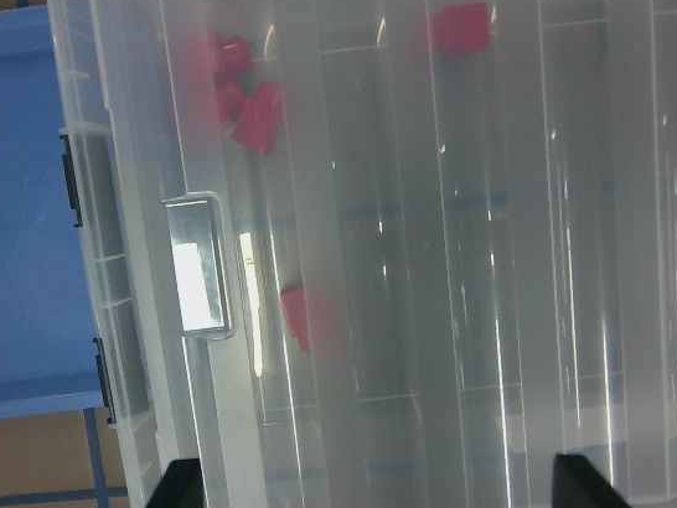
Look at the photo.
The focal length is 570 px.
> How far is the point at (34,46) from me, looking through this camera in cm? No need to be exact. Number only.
48
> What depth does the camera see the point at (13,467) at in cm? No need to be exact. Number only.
53
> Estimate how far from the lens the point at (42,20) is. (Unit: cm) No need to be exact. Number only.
47
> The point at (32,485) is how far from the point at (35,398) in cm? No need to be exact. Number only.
10
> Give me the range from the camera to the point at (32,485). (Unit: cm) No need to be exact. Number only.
54
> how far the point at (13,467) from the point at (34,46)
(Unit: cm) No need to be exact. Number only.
38
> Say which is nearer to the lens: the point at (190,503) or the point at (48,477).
point at (190,503)
